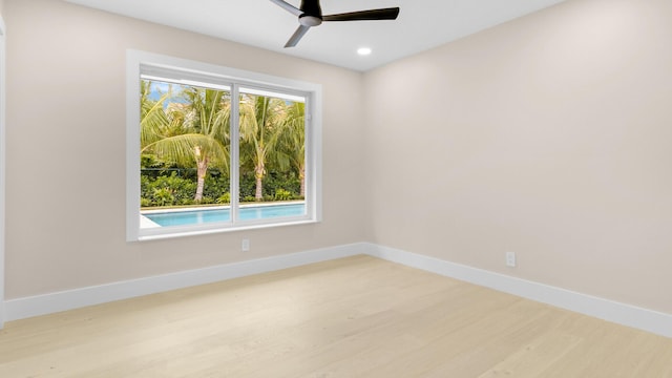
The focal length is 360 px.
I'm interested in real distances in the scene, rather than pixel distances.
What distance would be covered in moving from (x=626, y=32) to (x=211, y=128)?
3.66m

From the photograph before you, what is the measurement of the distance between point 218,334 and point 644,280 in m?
2.98

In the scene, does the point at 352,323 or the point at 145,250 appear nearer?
the point at 352,323

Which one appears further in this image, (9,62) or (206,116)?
(206,116)

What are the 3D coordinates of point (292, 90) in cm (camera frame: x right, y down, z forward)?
(-53, -118, 433)

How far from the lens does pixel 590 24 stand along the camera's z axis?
9.01 ft

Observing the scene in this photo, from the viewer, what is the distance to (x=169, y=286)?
338 cm

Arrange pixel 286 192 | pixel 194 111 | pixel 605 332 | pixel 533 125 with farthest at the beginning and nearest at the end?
pixel 286 192 > pixel 194 111 > pixel 533 125 > pixel 605 332

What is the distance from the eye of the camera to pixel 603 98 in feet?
8.82

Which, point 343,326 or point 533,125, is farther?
point 533,125

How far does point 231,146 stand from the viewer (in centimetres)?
390

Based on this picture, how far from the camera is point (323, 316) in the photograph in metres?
2.75

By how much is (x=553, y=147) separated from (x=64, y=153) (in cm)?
400

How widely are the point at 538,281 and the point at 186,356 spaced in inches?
111

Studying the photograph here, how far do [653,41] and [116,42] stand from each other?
4.14 metres

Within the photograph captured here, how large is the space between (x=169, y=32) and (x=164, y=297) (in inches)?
96.2

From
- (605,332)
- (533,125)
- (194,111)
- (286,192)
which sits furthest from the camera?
(286,192)

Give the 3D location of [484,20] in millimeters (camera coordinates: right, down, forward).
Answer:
(1334, -1514, 3223)

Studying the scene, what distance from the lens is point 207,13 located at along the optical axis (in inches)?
121

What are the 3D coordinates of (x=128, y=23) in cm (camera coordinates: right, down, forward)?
(-182, -145, 316)

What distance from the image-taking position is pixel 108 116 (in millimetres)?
3084

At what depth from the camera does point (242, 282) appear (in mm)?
3598

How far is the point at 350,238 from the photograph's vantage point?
4754 millimetres
